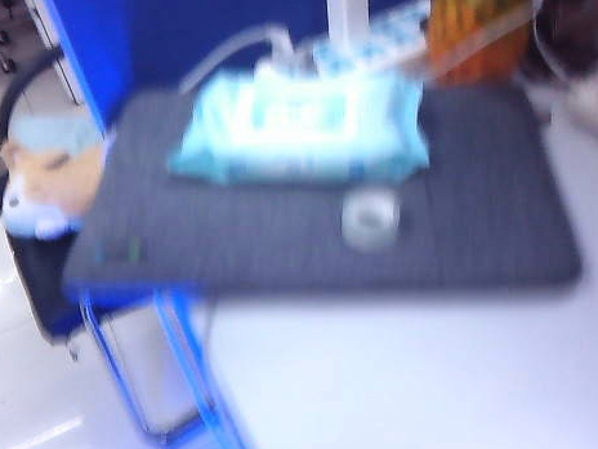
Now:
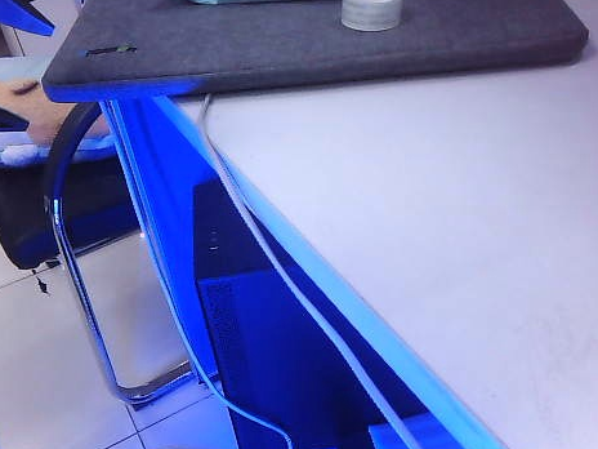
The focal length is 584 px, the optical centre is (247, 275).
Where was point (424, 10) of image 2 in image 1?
[423, 223]
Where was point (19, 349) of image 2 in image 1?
[56, 381]
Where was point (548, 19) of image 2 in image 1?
[542, 252]
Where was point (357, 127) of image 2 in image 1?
[347, 372]
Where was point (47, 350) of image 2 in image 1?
[81, 384]
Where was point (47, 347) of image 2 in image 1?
[81, 381]
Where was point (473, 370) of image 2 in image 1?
out of view
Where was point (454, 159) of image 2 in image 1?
[432, 437]
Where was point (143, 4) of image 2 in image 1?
[157, 180]
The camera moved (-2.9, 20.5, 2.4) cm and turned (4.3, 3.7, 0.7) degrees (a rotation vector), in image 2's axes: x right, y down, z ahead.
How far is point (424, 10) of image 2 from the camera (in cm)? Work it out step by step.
Same point in image 1: (423, 223)
Lens distortion: small
Corrected for the turn = (423, 223) rotated by (-4.3, -3.7, -0.7) degrees = (382, 266)
Parallax in y = 266 − 10 = 256 px
Pixels from centre = 266 − 275 = -9 px
Depth = (focal length × move down − pixels from centre × move ahead) ÷ parallax = (584 × 20.5 − (-9) × 2.4) ÷ 256 = (11972 − (-21.6)) ÷ 256 = 11993.6 ÷ 256 = 46.9 cm
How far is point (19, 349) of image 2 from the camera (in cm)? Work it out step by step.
Same point in image 1: (56, 381)
Lens distortion: small
Corrected for the turn = (56, 381) rotated by (-4.3, -3.7, -0.7) degrees = (11, 433)
Parallax in y = 433 − 349 = 84 px
Pixels from centre = 433 − 275 = 158 px
Depth = (focal length × move down − pixels from centre × move ahead) ÷ parallax = (584 × 20.5 − 158 × 2.4) ÷ 84 = (11972 − 379.2) ÷ 84 = 11592.8 ÷ 84 = 138.0 cm
